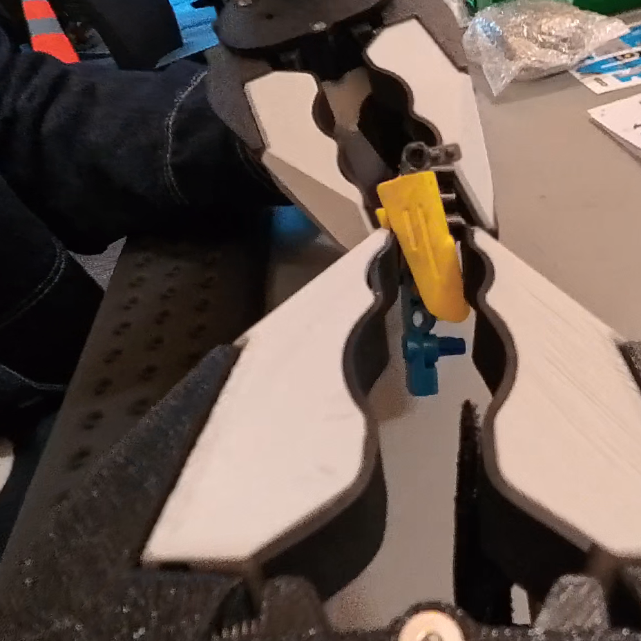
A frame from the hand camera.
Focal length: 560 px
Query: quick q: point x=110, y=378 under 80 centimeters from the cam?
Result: yes
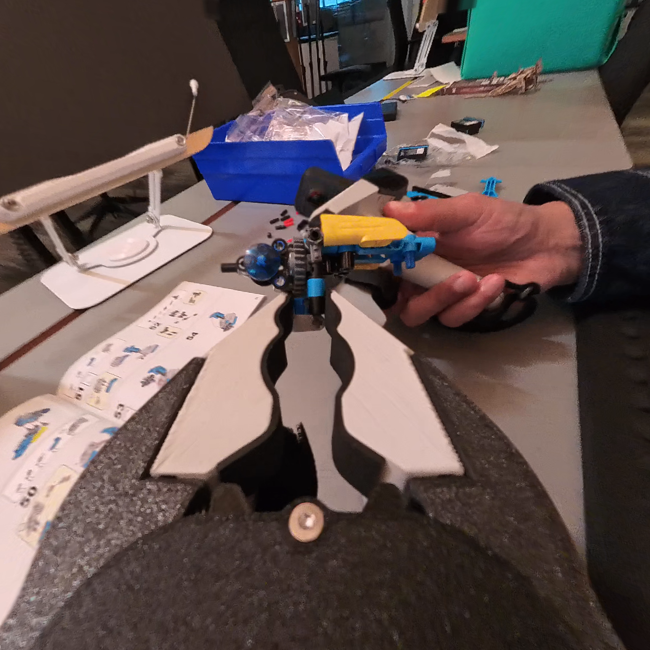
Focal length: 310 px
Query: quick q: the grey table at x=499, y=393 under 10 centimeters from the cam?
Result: no
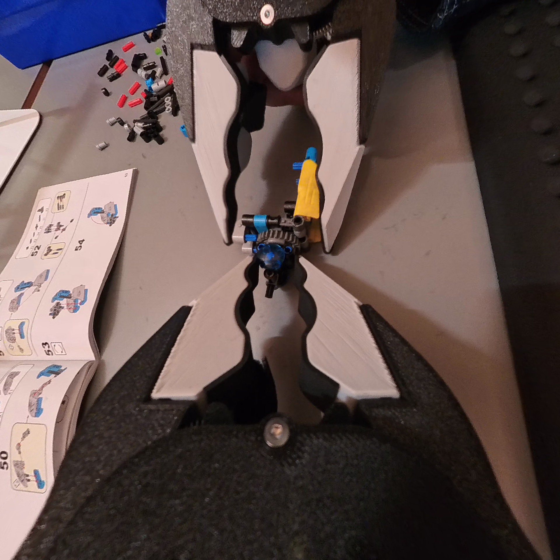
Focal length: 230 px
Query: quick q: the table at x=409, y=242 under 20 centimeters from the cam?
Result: yes
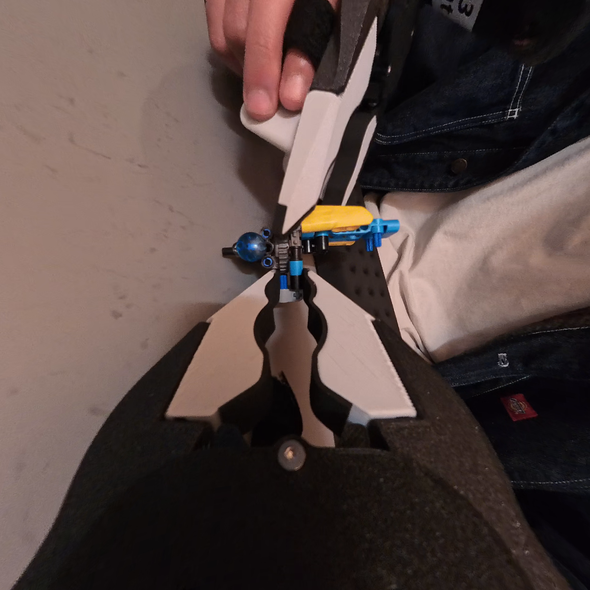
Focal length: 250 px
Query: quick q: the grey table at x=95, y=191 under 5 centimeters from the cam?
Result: no
